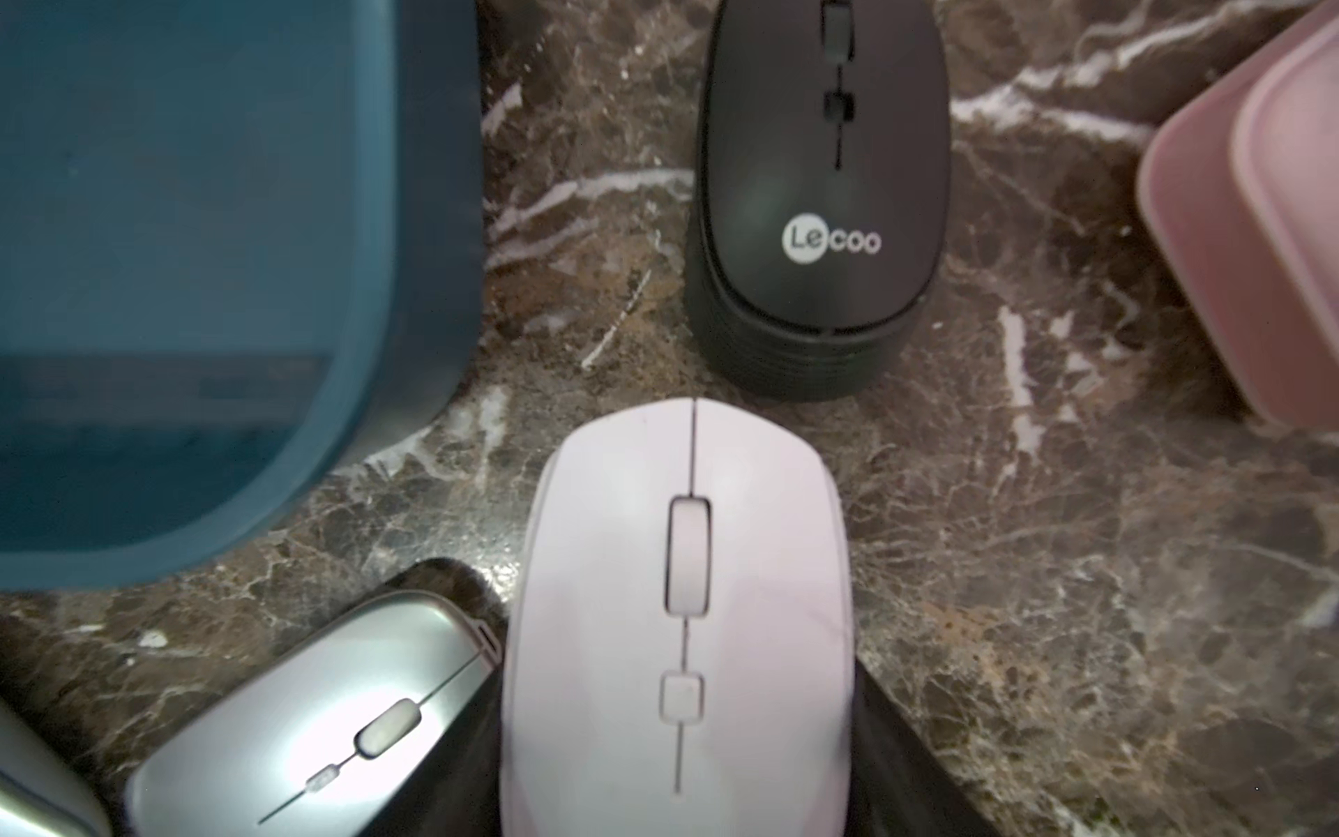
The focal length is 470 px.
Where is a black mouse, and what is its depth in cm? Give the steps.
Location: (820, 193)
Edges: (695, 185), (945, 207)
Apparent span = √((945 − 695)² + (207 − 185)²) = 251 px
Real span ≈ 5.5 cm
Depth = focal length × real span / apparent span = 470 × 5.5 / 251 = 10.3 cm
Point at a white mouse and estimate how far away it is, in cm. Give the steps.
Location: (681, 669)
Edges: (512, 617), (851, 617)
Apparent span = 851 − 512 = 339 px
Real span ≈ 5.4 cm
Depth = focal length × real span / apparent span = 470 × 5.4 / 339 = 7.5 cm
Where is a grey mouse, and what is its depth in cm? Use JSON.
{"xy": [295, 759], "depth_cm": 12.3}
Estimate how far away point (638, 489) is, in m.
0.079
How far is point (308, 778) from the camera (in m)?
0.123
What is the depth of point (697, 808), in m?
0.069
